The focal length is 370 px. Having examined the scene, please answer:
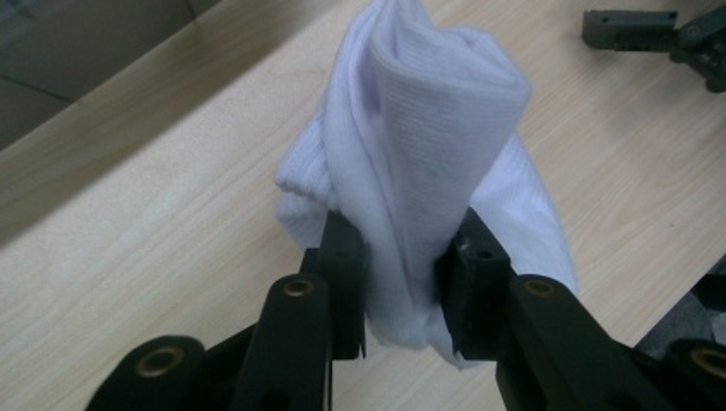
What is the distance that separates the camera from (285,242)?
0.569 feet

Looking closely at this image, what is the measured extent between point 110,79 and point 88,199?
51 mm

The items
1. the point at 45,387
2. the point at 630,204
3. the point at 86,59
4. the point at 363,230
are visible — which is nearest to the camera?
the point at 363,230

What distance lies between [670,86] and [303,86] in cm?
22.2

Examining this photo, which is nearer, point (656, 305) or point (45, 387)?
point (45, 387)

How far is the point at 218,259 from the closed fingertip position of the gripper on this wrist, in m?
0.093

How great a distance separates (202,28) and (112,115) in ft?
0.174

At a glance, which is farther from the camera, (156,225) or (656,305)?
(656,305)

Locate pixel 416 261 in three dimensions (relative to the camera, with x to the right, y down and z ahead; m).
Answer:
(0.013, 0.013, 0.091)

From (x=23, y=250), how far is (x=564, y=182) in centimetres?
26.0

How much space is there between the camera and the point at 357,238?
0.083 m

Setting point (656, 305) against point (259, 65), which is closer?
point (259, 65)

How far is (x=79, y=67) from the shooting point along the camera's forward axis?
0.128 meters

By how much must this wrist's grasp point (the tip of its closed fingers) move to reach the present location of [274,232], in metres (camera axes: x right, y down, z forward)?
(-0.051, 0.005, 0.059)

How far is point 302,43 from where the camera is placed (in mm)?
171

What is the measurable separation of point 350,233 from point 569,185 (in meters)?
0.175

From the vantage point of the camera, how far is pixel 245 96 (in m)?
0.166

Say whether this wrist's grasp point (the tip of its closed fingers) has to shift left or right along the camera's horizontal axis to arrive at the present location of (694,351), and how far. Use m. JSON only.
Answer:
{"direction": "right", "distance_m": 0.041}

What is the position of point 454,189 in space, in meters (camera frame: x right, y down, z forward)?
(0.020, -0.004, 0.082)

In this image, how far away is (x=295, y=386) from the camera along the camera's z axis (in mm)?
49

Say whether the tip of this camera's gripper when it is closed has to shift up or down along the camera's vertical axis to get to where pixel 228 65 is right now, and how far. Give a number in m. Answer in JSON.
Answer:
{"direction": "up", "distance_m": 0.069}

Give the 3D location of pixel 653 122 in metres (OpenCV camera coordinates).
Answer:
(0.176, -0.051, 0.223)

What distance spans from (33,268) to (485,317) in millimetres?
175

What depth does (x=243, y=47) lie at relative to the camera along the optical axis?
16.5 cm

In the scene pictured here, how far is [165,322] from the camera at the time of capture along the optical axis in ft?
0.534

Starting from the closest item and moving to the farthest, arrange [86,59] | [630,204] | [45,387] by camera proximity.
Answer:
[86,59] → [45,387] → [630,204]

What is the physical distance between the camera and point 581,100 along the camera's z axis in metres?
0.210
